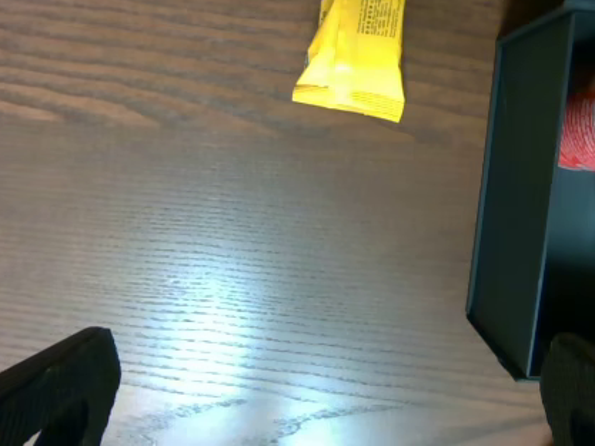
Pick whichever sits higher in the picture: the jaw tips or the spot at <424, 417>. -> In the picture, the jaw tips appear higher than the spot at <424, 417>.
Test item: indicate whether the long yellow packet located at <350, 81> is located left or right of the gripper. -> With the gripper as reference, the long yellow packet located at <350, 81> sits to the right.
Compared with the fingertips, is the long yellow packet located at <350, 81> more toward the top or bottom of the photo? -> The long yellow packet located at <350, 81> is nearer the top of the photo than the fingertips.
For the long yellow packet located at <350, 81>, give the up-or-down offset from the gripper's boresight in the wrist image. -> Measured in the wrist cam image, the long yellow packet located at <350, 81>'s vertical distance from the end effector's aim line is 1.1 centimetres up.
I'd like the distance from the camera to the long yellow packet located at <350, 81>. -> In this image, the depth of the long yellow packet located at <350, 81> is roughly 26.5 centimetres.
